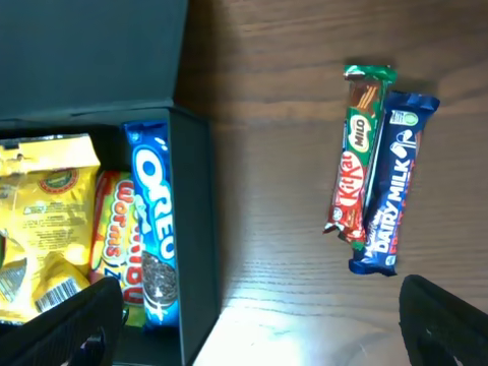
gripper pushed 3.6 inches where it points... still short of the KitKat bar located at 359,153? Yes
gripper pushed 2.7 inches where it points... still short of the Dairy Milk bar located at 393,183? Yes
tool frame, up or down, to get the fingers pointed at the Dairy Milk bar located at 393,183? Down
